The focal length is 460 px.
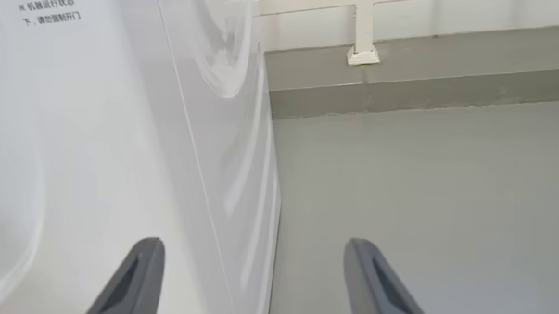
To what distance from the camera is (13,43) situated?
197 mm

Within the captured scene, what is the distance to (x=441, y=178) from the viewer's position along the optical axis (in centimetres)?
75.0

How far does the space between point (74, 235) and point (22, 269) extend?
0.062m

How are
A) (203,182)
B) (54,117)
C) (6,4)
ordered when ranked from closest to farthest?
(6,4)
(54,117)
(203,182)

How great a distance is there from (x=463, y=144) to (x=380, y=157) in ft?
0.482

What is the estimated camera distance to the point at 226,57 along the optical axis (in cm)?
37.0

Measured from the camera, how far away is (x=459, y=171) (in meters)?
0.759

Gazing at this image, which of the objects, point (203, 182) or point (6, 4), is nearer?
point (6, 4)

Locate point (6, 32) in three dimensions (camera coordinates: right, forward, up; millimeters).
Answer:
(-123, 195, 56)

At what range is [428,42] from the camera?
1.021 m

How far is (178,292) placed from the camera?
0.929ft

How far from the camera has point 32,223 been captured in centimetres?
26.9

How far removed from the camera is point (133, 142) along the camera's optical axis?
22.3 centimetres

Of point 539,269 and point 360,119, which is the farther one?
point 360,119

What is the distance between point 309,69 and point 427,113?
0.250 meters

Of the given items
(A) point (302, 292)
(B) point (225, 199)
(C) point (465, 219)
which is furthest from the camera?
(C) point (465, 219)

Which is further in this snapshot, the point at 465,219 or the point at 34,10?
the point at 465,219

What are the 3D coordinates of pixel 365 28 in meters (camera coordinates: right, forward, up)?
(0.169, 0.928, 0.255)

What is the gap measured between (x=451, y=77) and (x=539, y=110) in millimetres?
169

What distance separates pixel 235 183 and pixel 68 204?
16.6 centimetres

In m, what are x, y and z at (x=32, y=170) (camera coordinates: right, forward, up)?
(-0.144, 0.252, -0.008)

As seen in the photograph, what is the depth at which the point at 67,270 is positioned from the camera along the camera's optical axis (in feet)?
0.923

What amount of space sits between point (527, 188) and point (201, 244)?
604 millimetres
